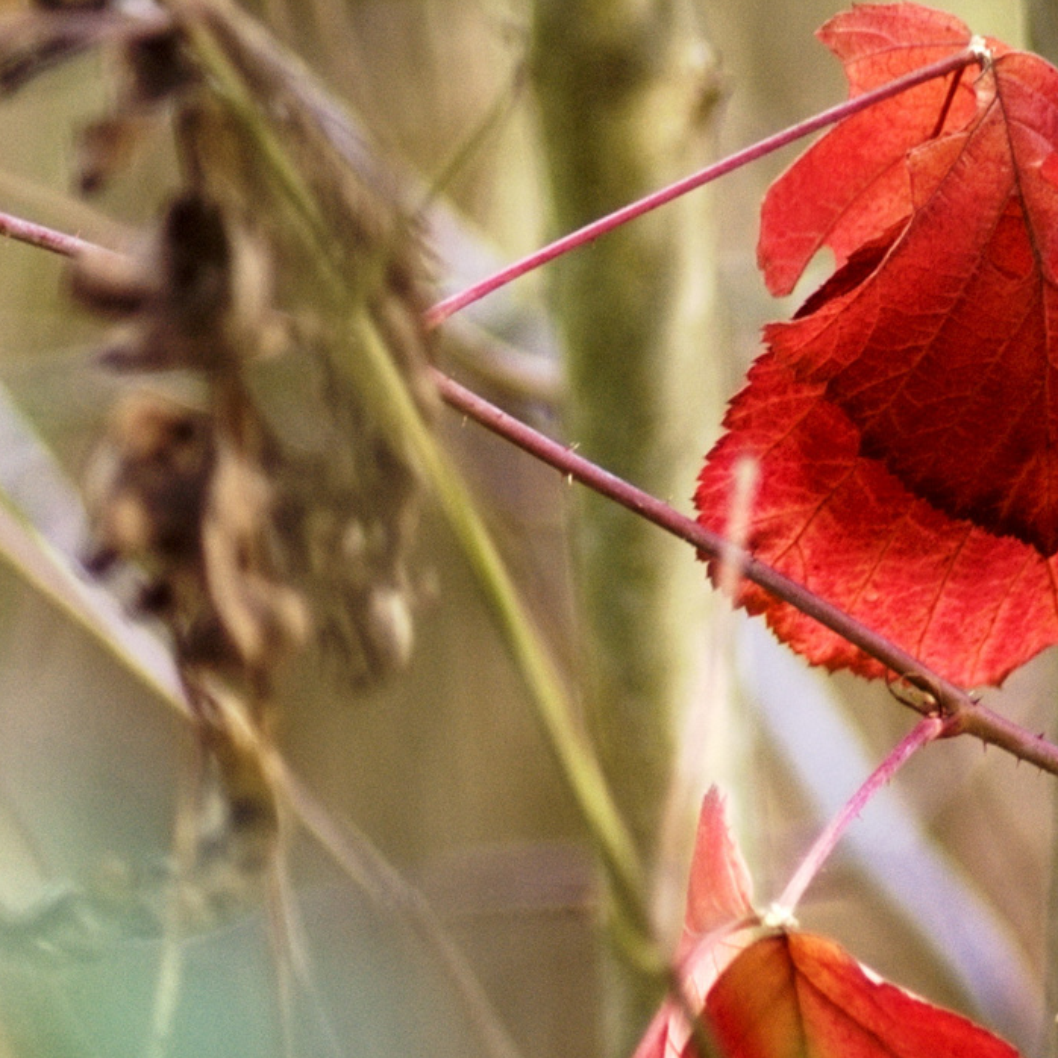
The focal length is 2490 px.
The z-distance from the camera to the reddish twig at pixel column 701, row 181 is 23.9 cm.
Seen from the camera, the red autumn leaf at pixel column 967, row 378 lies at a depth of 24.1 cm.
Measured from the camera, the point at column 605, row 605 is 31.8 cm away.
